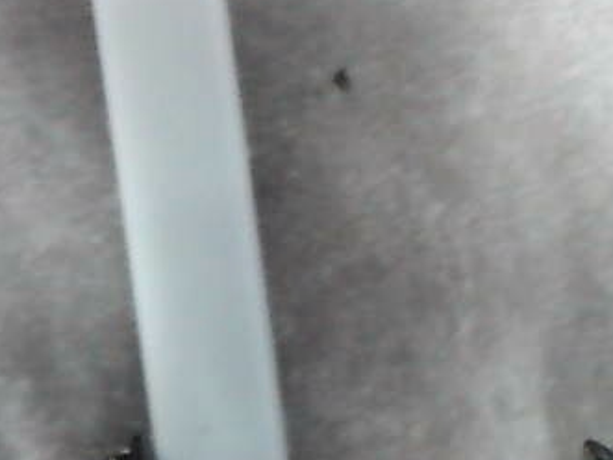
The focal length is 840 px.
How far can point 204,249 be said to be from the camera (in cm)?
12.8

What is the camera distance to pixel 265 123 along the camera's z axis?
0.480 feet

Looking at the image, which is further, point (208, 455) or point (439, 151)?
point (439, 151)

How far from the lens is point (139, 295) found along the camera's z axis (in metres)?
0.131

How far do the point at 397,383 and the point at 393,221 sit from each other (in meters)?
0.028

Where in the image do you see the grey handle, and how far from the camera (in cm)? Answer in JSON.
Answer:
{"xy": [199, 319], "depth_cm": 12.7}

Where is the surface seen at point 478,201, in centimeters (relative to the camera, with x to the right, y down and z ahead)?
(3.0, -0.5, 14.5)

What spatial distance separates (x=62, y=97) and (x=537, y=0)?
0.279ft

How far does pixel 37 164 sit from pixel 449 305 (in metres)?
0.072

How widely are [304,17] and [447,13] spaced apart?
25 mm

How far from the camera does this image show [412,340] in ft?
0.457

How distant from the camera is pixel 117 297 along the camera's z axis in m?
0.139

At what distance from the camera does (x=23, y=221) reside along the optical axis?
14.1cm

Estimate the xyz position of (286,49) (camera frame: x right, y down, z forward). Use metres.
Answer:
(-0.003, -0.031, 0.149)

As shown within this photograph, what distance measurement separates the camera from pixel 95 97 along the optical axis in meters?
0.146

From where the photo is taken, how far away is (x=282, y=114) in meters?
0.147

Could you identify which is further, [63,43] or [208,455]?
[63,43]
